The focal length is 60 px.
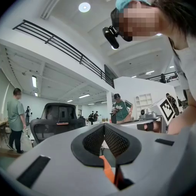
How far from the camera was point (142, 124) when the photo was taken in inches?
4.21

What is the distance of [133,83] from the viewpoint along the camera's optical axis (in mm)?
3265

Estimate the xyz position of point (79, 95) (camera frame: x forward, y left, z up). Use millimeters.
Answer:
(4383, 1401, 189)

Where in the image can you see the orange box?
(106, 167)

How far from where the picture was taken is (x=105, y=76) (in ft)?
12.224

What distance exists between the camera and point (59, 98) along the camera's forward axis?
15.236ft

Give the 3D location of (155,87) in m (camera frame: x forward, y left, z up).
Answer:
(2.418, -3.332, 0.641)

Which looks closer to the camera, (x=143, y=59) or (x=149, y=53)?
(x=149, y=53)

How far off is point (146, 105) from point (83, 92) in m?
3.951

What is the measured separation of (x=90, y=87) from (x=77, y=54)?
71.52 inches

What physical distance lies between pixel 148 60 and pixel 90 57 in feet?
15.919

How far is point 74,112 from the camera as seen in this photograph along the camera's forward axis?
0.595 m

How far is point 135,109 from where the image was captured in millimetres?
2856

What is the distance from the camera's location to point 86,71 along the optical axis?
2179mm

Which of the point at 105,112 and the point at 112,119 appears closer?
the point at 112,119

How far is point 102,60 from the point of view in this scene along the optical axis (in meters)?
3.703

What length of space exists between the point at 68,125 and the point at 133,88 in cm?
377.7

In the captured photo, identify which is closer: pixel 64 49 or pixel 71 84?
pixel 64 49
